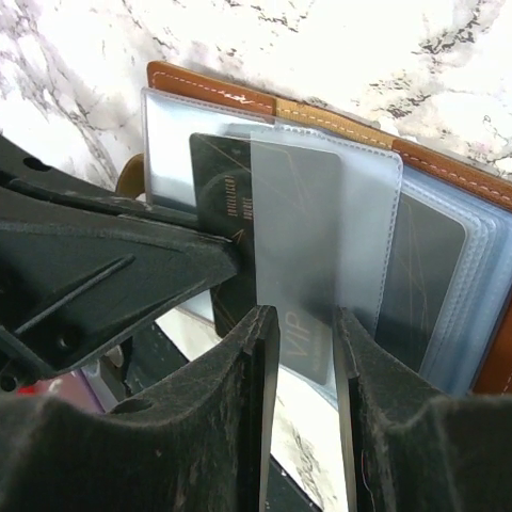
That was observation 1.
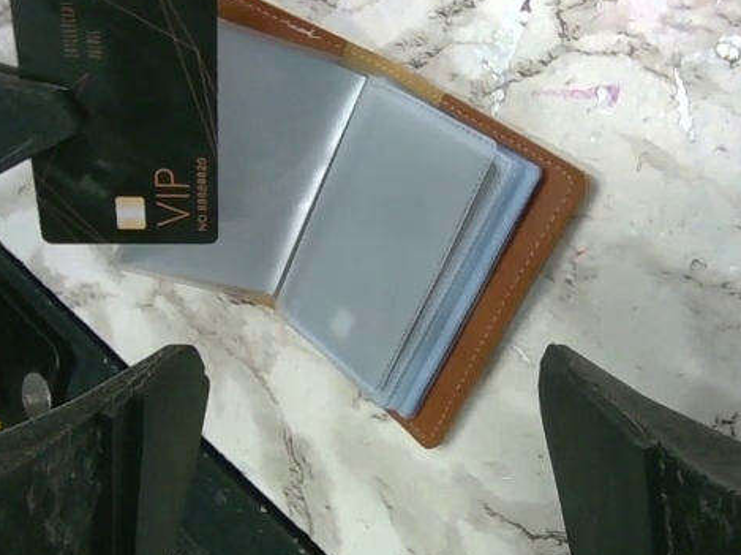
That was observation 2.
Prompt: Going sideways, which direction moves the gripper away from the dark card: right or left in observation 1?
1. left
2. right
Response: 1

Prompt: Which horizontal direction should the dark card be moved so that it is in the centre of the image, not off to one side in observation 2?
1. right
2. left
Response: 1

